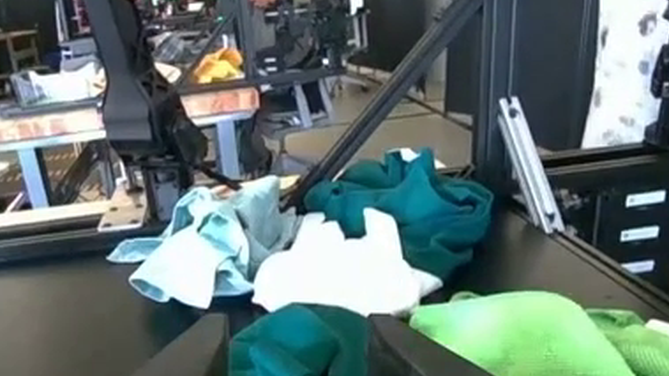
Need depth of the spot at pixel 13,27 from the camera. About 404.3 centimetres.
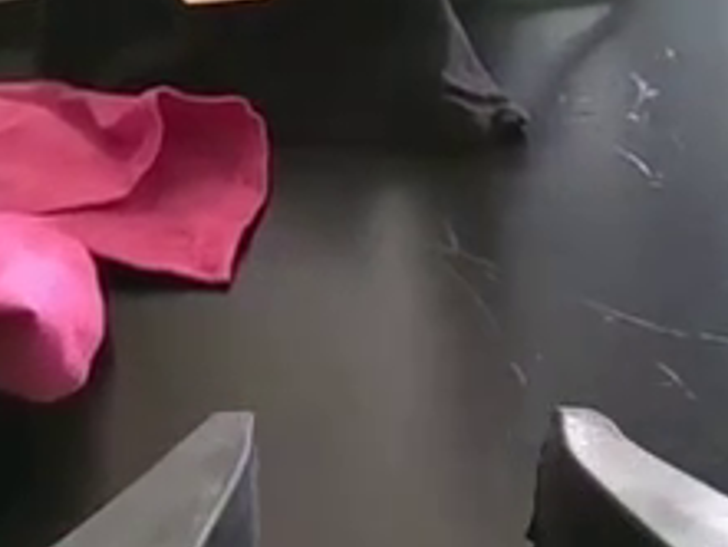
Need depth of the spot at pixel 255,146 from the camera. About 35.8 centimetres.
